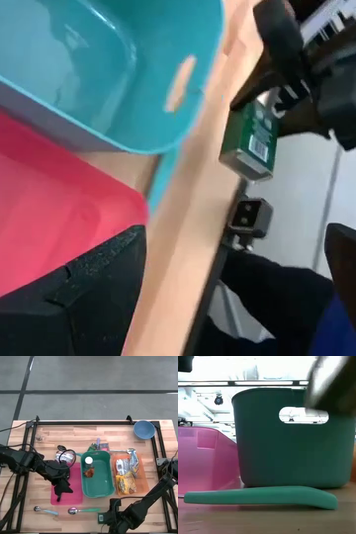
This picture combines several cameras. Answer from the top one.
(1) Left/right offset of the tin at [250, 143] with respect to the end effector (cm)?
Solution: right: 3
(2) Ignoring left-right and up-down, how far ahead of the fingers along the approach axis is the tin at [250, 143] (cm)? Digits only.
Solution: 22
